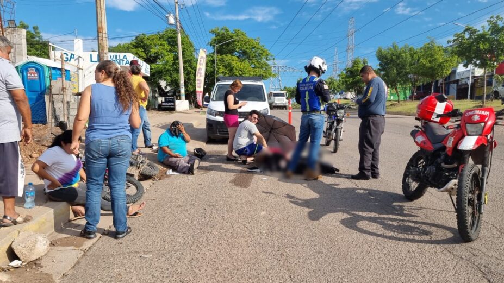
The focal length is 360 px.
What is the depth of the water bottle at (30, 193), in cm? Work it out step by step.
Edge pixels: (30, 182), (29, 208)
Real size ≈ 29.7 cm
Size in pixels = √((30 − 29)² + (208 − 182)²) = 26 px
Depth = focal length × real size ÷ size in pixels = 360 × 29.7 ÷ 26 = 411.2 cm
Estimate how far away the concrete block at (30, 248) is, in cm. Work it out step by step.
Edge pixels: (10, 245), (49, 245)
Real size ≈ 34.4 cm
Size in pixels = 49 − 10 = 39 px
Depth = focal length × real size ÷ size in pixels = 360 × 34.4 ÷ 39 = 317.5 cm
